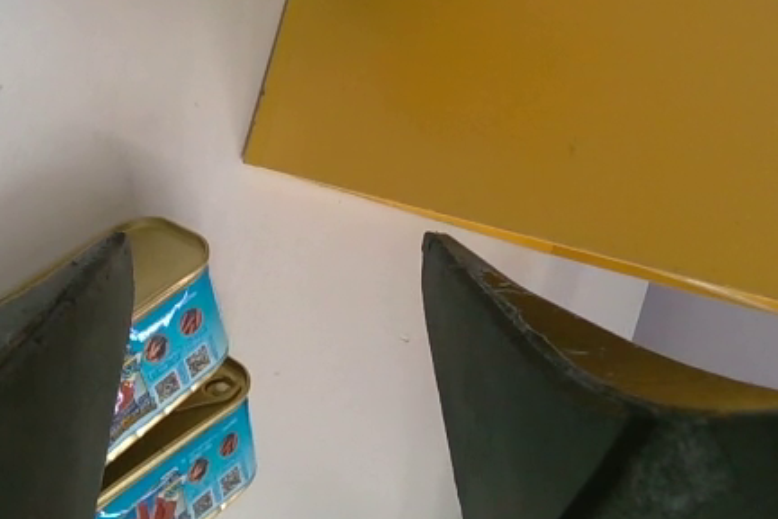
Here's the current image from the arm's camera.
Distance from the claw tips to the tin at <195, 462> is estimated at 0.159 meters.
